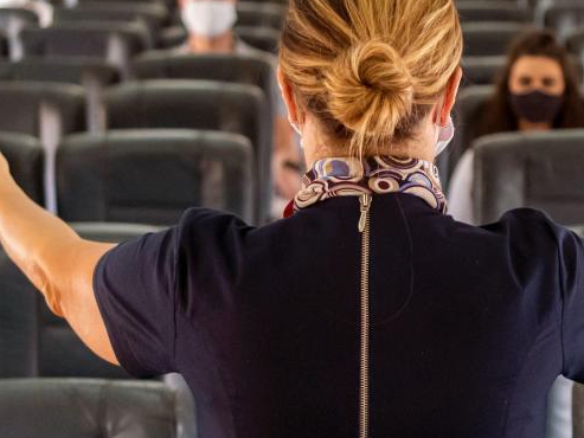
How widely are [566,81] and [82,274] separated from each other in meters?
4.23

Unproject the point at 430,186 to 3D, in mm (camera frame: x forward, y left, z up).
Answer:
(2012, -167, 39)

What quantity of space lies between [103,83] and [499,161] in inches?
111

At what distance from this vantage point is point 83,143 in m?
5.08

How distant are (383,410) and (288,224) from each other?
9.6 inches

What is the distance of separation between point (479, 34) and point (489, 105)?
2559 millimetres

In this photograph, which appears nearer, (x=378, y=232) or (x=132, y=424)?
(x=378, y=232)

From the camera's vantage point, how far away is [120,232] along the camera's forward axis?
3.90 metres

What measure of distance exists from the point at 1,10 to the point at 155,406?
7.77m

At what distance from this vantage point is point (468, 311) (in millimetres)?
1920

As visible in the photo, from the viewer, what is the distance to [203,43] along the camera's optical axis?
317 inches

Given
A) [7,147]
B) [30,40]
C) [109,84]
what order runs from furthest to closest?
[30,40] > [109,84] > [7,147]

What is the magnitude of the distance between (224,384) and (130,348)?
14 centimetres

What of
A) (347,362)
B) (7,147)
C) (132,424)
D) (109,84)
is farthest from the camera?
(109,84)

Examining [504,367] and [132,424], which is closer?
[504,367]

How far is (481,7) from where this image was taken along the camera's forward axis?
10262mm

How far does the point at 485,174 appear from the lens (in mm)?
4848

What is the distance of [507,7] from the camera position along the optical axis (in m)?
10.3

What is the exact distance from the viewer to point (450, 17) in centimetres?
200

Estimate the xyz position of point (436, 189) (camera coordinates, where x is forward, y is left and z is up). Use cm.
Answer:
(203, -18, 4)

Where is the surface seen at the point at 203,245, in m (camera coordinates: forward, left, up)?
(1.96, 0.10, -0.03)

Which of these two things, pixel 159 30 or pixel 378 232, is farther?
pixel 159 30

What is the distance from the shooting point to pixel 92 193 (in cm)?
507
